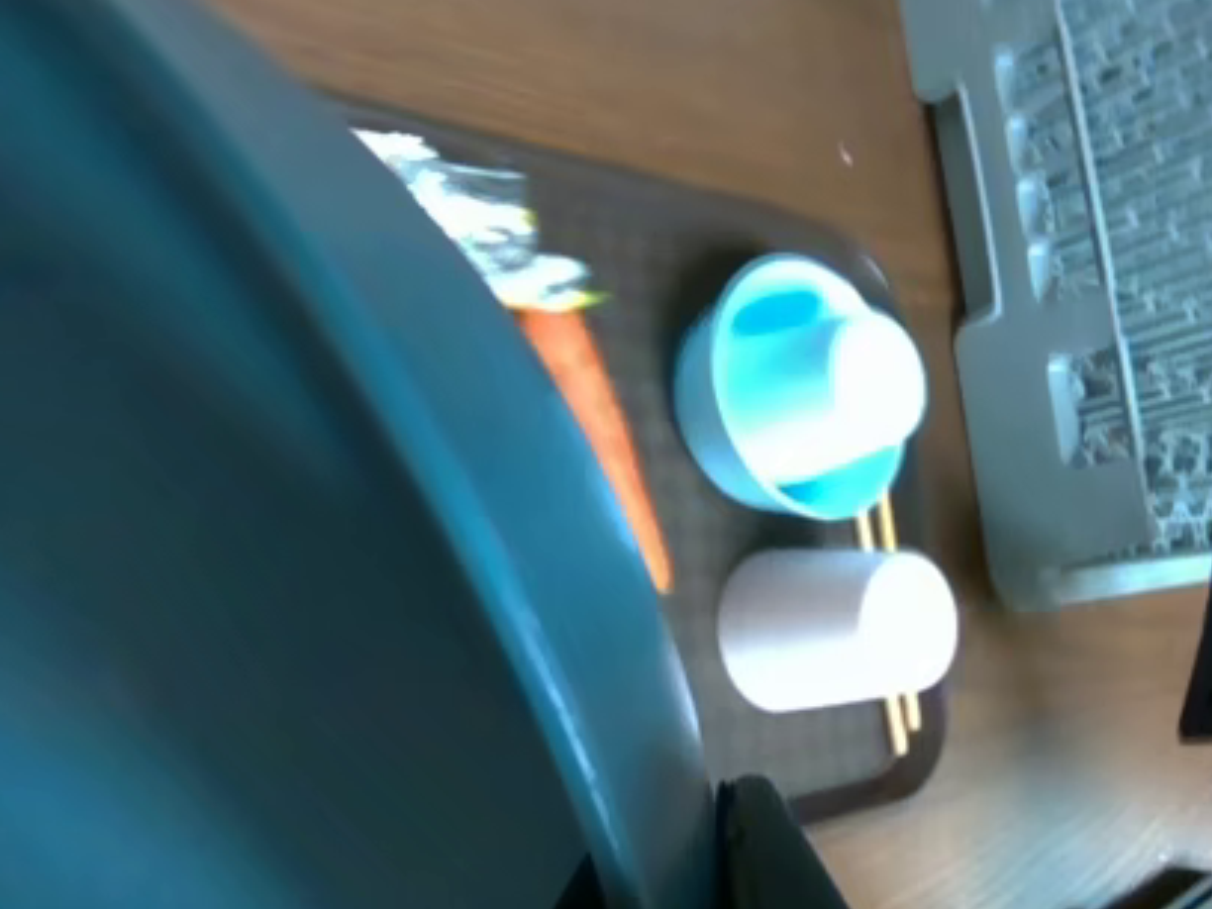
Question: Would you mind estimating how wide the white cup located at x=836, y=616 is?
Answer: Roughly 2.5 in.

Question: Would you say the black tray located at x=663, y=239 or the carrot located at x=565, y=334 is farther from the camera?
Answer: The black tray.

Question: Need the white cup located at x=836, y=616's length.
Answer: Roughly 4.1 in.

